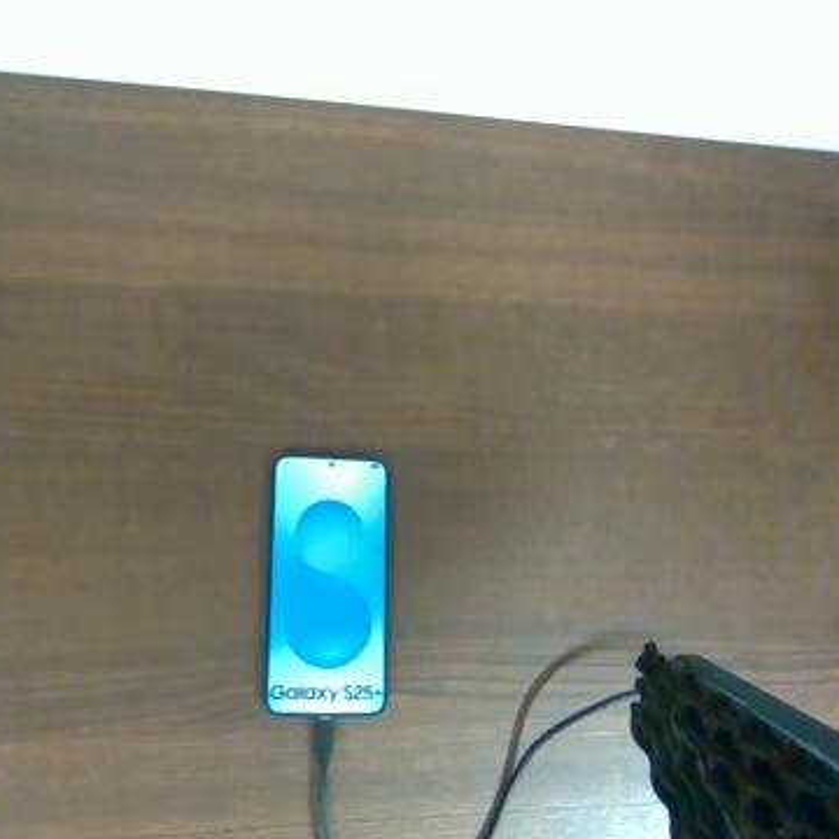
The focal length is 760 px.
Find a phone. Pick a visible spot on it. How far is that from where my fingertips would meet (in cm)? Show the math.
Where the fingertips would meet: at (301, 688), depth ≈ 9.5 cm
Phone: at (332, 490), depth ≈ 48.7 cm
Forward = object depth - fingertip depth = 48.7 - 9.5 = 39.2 cm
Right of the fingertips ≈ 1.5 cm
Down from the fingertips ≈ 1.1 cm
Total distance = √(forward² + right² + down²) = √(39.2² + 1.5² + 1.1²) = 39.2 cm
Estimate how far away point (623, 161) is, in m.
0.591
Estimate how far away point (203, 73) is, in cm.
52.1
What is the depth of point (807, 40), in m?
0.499
